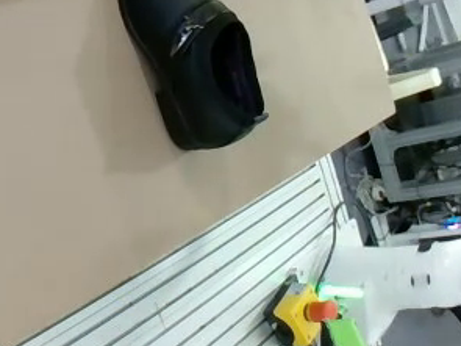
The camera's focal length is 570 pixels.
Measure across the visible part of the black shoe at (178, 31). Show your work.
True size ~ 10.4 cm
Opposite edges: (137, 48), (229, 11)
Size in pixels = sqrt((229 - 137)**2 + (48 - 11)**2) = 99 px
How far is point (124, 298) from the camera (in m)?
0.714
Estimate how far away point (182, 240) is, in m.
0.603
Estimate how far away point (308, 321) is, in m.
0.865
